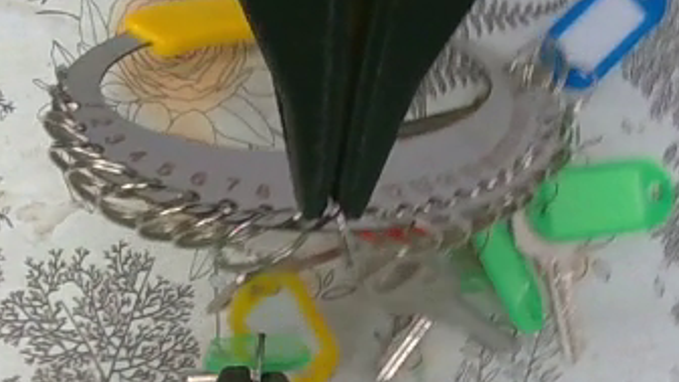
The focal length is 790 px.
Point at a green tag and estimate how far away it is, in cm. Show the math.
Location: (617, 199)
Endpoints: (596, 165), (605, 235)
Size in the image = sqrt((605 - 596)**2 + (235 - 165)**2) = 71 px
Actual size ~ 2.1 cm
Distance from the camera = focal length * actual size / size in the image = 790 * 2.1 / 71 = 23.4 cm
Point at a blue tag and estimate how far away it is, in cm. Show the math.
Location: (589, 39)
Endpoints: (581, 0), (630, 50)
Size in the image = sqrt((630 - 581)**2 + (50 - 0)**2) = 70 px
Actual size ~ 2.2 cm
Distance from the camera = focal length * actual size / size in the image = 790 * 2.2 / 70 = 24.8 cm
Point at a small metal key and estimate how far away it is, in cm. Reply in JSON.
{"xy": [554, 259], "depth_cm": 23.8}
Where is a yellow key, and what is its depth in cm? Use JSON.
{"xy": [271, 281], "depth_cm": 22.4}
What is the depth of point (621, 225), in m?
0.230
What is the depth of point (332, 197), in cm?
15.0
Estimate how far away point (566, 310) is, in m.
0.238
